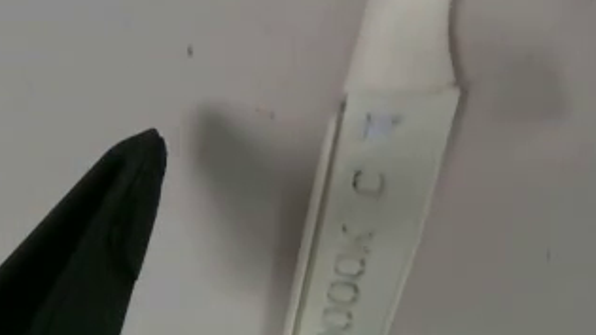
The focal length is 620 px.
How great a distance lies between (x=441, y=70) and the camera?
5.02 inches

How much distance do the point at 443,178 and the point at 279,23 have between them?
0.161ft

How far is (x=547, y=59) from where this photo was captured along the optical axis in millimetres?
127

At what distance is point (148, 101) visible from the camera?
134 millimetres

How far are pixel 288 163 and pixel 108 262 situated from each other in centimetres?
4.9

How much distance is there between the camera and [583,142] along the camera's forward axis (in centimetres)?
13.1

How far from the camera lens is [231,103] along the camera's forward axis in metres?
0.133

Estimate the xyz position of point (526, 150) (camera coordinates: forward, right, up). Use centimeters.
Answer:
(13.2, 5.1, 0.4)

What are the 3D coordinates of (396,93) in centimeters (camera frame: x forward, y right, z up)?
(12.9, 2.1, 1.6)

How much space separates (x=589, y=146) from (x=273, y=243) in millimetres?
74

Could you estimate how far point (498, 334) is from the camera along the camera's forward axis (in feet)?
0.474

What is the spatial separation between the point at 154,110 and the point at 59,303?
0.061 meters

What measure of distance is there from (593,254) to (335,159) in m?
0.065

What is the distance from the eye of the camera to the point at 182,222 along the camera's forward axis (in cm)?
14.0

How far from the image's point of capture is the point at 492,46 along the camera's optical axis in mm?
127

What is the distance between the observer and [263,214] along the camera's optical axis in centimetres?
13.9

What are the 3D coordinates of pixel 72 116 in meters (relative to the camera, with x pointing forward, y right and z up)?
(0.135, -0.047, 0.011)

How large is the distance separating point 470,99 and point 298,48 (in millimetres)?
38
